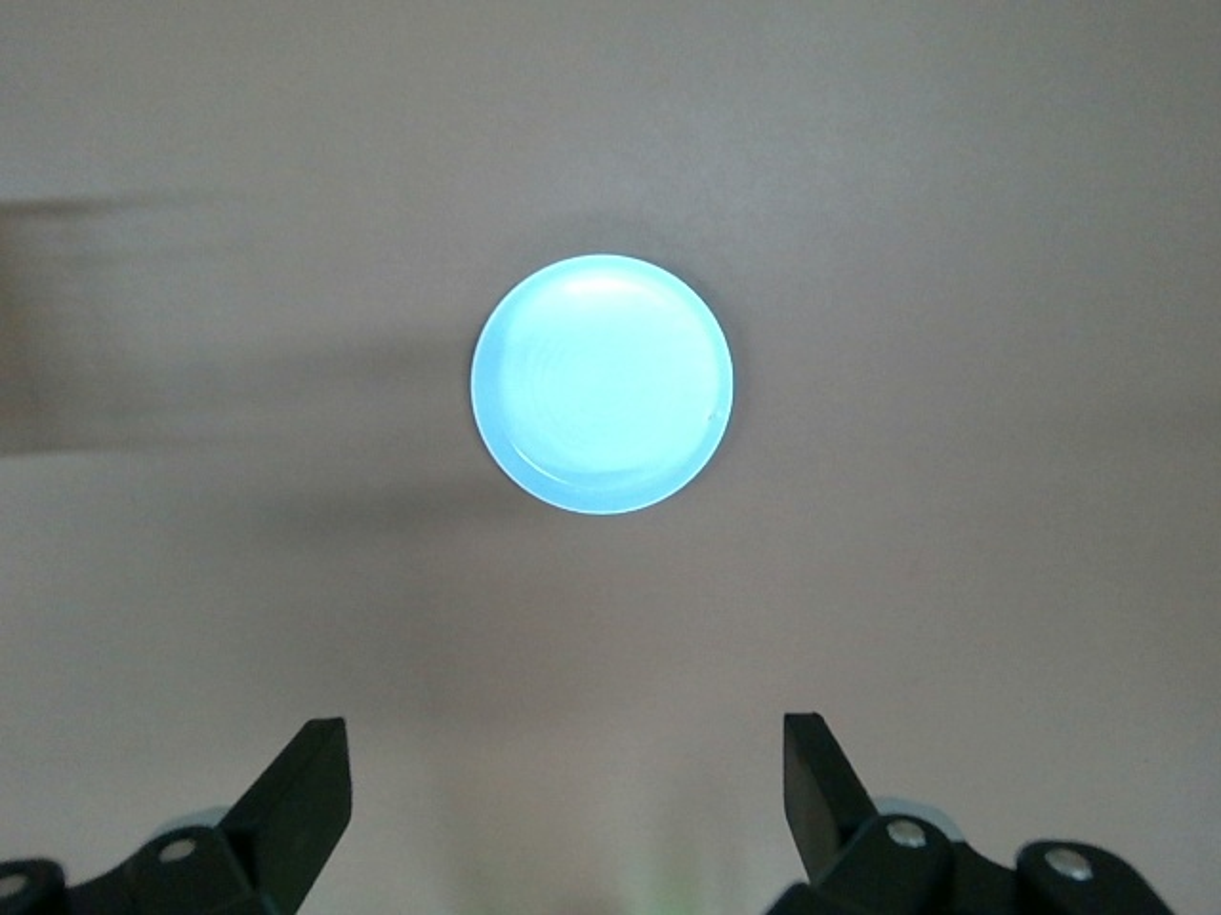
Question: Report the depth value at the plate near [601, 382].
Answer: Estimated at 0.530m.

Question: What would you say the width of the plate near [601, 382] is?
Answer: I'd put it at 0.186m.

